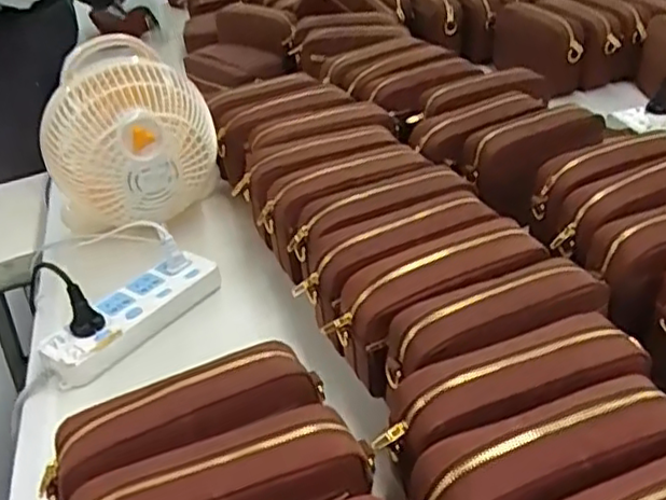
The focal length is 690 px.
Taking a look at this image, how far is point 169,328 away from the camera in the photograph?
760 millimetres

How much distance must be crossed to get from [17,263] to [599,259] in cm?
110.0

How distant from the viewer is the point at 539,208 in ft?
2.437

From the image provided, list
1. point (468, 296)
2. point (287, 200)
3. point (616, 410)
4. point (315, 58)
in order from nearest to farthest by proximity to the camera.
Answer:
point (616, 410) → point (468, 296) → point (287, 200) → point (315, 58)

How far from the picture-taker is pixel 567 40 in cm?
112.6

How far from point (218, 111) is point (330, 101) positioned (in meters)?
0.153

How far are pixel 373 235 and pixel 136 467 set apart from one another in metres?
0.308

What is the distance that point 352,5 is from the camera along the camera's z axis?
1.273 m

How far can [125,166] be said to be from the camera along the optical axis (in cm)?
81.3

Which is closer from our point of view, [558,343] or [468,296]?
[558,343]

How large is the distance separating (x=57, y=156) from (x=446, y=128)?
19.22 inches

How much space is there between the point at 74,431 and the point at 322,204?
13.26 inches

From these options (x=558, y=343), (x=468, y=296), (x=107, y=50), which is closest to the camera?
(x=558, y=343)

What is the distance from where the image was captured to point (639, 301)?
61.8 cm

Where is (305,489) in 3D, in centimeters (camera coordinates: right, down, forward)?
(-1.7, 15.2, 43.9)

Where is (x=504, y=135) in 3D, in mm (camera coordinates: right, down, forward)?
(198, -132, 798)

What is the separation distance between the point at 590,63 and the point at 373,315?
30.55 inches

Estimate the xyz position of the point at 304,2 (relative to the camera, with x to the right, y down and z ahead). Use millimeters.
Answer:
(-53, -458, 1285)

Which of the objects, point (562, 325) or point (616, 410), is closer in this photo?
point (616, 410)

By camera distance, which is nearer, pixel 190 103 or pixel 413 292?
pixel 413 292

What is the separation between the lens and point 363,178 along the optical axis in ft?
2.417

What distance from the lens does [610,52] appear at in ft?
3.754

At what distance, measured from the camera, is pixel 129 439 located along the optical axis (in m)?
0.475
